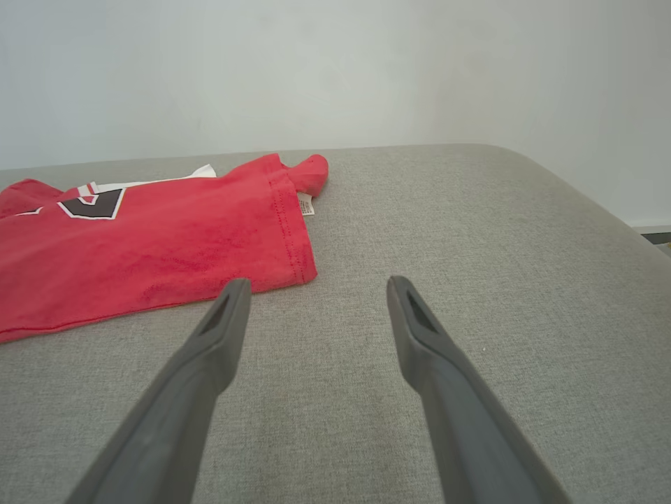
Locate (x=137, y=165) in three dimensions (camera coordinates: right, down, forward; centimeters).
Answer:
(-24.1, -10.5, 41.8)

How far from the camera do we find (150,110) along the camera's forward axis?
58.9 centimetres

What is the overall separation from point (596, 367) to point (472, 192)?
0.693 ft

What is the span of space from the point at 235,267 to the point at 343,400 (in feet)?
0.371

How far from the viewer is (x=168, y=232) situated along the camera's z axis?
0.784 ft

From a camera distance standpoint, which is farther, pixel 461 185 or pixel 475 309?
pixel 461 185

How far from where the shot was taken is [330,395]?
186mm

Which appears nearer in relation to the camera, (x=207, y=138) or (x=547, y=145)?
(x=207, y=138)

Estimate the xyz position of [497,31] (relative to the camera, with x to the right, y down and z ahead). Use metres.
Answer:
(0.266, -0.362, 0.580)

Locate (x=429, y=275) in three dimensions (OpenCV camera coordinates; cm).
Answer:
(7.1, 1.8, 25.8)

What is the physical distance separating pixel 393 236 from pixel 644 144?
760 millimetres

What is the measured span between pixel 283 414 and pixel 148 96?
1.963 feet

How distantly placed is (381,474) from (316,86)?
23.18 inches

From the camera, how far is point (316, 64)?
58.1 cm

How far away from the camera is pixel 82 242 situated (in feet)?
0.762

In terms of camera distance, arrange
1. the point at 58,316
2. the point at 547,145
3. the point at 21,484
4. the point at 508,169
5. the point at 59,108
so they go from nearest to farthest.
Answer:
the point at 21,484, the point at 58,316, the point at 508,169, the point at 59,108, the point at 547,145

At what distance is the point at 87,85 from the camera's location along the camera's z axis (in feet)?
1.826

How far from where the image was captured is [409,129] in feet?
2.143

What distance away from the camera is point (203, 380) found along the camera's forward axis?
0.073 meters

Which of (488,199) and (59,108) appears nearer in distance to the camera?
(488,199)

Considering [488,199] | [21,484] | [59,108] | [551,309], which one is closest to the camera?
[21,484]

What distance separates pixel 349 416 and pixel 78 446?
5.57 inches

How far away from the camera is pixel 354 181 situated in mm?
375
